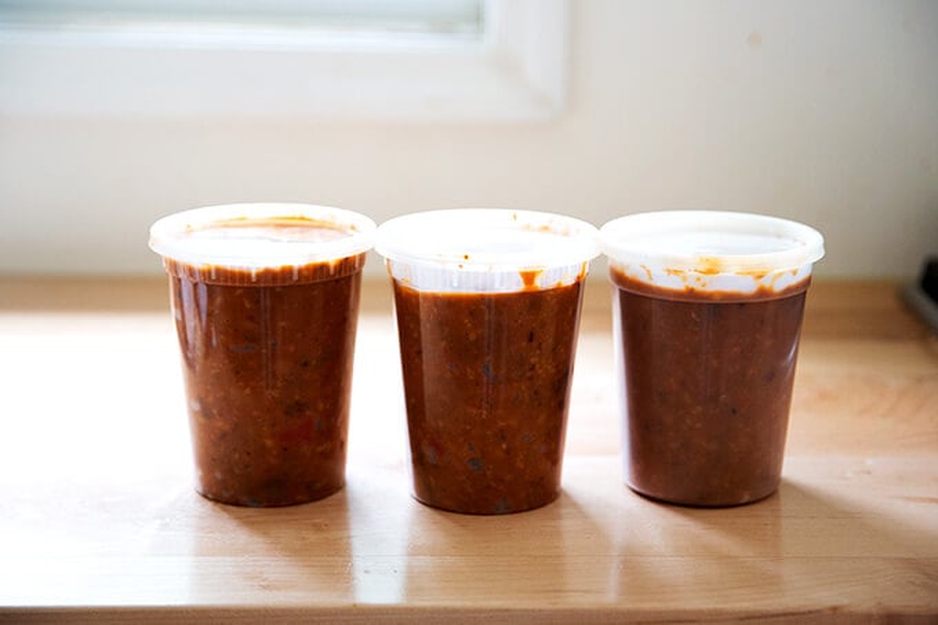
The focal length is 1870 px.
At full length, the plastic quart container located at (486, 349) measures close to 15.9 cm.
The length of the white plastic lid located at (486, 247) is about 11.7 cm.
